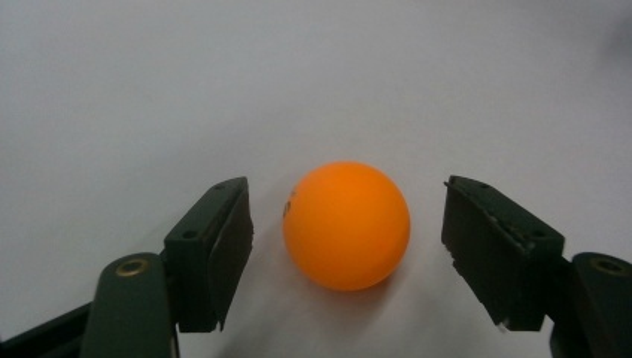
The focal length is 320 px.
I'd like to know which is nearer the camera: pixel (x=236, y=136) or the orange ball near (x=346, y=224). The orange ball near (x=346, y=224)
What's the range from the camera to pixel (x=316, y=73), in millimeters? 180 mm
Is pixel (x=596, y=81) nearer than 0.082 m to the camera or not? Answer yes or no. No
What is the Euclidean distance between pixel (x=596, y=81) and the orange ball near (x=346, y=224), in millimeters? 220 mm
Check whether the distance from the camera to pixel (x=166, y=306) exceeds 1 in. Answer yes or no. Yes
